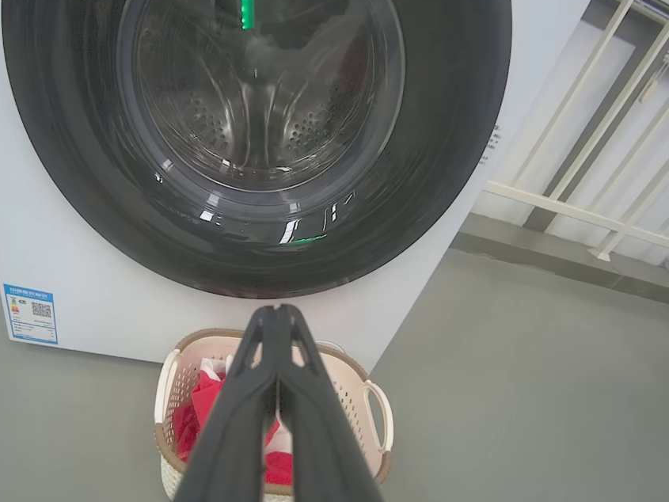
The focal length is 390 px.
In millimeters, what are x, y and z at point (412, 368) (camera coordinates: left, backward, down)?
(-158, -823, 242)

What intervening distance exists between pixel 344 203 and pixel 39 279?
41.6cm

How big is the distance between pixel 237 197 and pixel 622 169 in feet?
5.29

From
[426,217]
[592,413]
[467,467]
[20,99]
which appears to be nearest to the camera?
[20,99]

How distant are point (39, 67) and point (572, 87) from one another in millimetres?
1614

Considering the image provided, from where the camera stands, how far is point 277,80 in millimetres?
423

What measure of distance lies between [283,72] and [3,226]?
38.7cm

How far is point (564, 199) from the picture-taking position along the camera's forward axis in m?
1.68

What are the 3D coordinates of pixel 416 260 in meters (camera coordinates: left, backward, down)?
(-0.108, -0.541, 0.013)

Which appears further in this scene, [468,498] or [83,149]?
[468,498]

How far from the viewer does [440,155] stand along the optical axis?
0.43 metres

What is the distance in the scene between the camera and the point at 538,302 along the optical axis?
1.32 metres

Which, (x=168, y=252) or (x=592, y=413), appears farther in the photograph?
(x=592, y=413)

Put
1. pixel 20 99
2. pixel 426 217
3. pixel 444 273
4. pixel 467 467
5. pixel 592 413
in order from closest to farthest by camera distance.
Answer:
pixel 20 99 < pixel 426 217 < pixel 467 467 < pixel 592 413 < pixel 444 273

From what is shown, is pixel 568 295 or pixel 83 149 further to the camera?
pixel 568 295

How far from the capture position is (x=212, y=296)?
1.706ft

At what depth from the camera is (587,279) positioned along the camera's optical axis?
1.60 metres

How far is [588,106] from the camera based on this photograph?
1.50 meters

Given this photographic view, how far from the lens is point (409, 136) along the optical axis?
426 mm

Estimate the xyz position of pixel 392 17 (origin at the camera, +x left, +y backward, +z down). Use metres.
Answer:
(-0.054, -0.370, -0.219)

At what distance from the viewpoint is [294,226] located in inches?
18.67

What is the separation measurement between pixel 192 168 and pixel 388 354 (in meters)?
0.57

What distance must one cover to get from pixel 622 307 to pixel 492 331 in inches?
30.01
